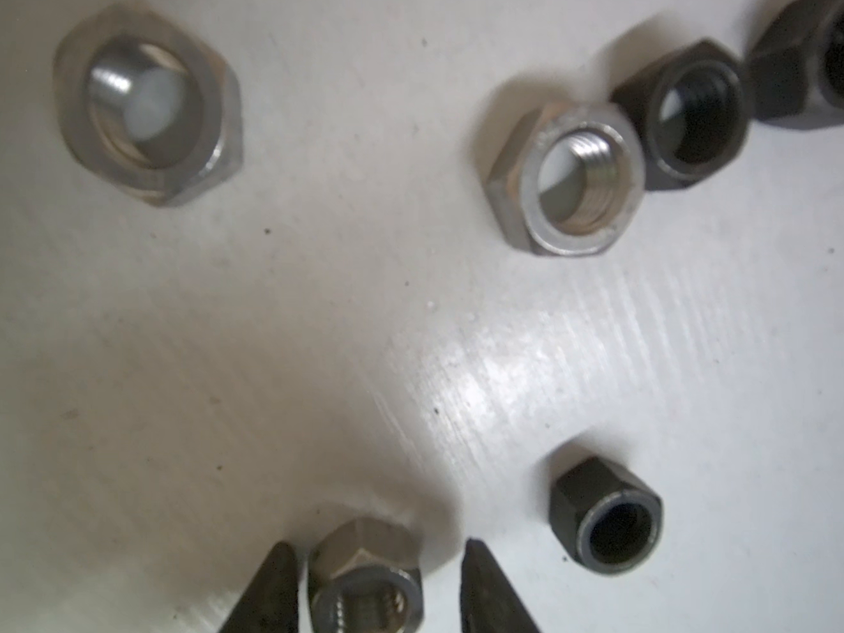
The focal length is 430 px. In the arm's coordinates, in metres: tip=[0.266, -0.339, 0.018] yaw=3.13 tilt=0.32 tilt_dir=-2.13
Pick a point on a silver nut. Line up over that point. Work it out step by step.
Silver nut: pixel (364, 586)
Going straight down, the gripper lands at: (383, 562)
Gap right in the image: about -0.005 m
Gap up in the image: about -0.002 m
Image right, in the arm's axes = (cos(yaw), sin(yaw)) = (cos(3.13), sin(3.13)) = (-1.000, 0.012)
Image up, in the arm's axes = (-sin(yaw), cos(yaw)) = (-0.012, -1.000)
Move = gap right * image right + gap up * image up = -0.005 * (-1.000, 0.012) + (-0.002) * (-0.012, -1.000) = (0.005, 0.002) m
Target = tip + move = (0.266, -0.339) + (0.005, 0.002) = (0.271, -0.337) m
Distance to move = sqrt(0.005^2 + 0.002^2) = 0.005 m
Lined up to begin with (within 0.02 m)? 0.005 < 0.02, so yes
